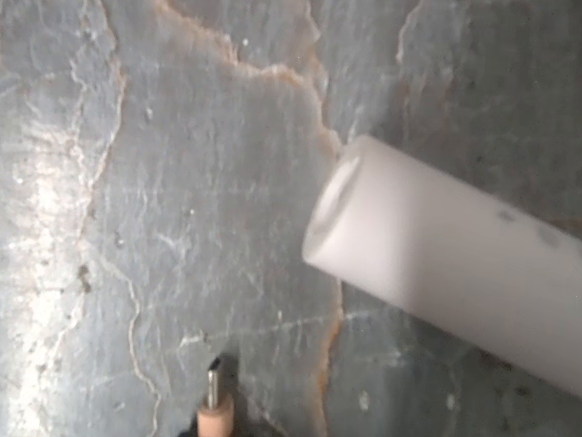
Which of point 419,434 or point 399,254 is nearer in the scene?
point 399,254

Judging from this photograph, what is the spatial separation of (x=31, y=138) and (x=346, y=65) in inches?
2.66

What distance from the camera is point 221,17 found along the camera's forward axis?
0.085 meters

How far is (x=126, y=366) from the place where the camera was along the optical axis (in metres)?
0.088

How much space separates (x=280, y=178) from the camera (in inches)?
3.50

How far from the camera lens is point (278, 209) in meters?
0.089

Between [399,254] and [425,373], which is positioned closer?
[399,254]

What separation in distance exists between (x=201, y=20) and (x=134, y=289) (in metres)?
0.055

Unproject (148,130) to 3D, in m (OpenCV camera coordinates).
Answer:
(-0.030, -0.017, 0.085)

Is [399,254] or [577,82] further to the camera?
[577,82]

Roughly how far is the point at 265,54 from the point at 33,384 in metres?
0.084

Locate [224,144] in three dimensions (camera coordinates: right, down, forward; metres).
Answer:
(-0.015, -0.014, 0.087)

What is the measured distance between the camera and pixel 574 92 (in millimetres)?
94

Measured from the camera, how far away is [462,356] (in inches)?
3.80

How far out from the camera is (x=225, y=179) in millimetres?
88

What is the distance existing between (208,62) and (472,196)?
55 mm

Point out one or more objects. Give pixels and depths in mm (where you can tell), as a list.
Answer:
- pink charging plug [213,420]: 84 mm
- white electric toothbrush [556,317]

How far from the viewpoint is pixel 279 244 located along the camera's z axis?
90 millimetres
